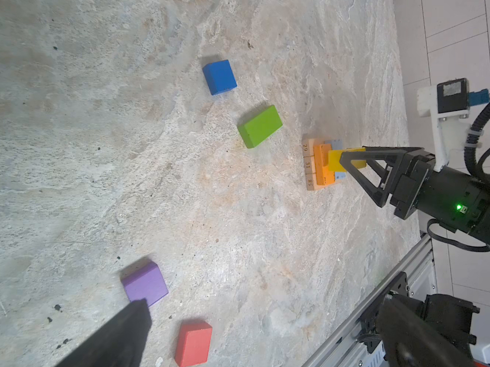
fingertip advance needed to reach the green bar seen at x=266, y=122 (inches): 10
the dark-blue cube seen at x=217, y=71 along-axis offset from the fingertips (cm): 24
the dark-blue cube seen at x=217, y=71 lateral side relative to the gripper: left
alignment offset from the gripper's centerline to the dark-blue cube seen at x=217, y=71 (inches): left: 2; up: 2
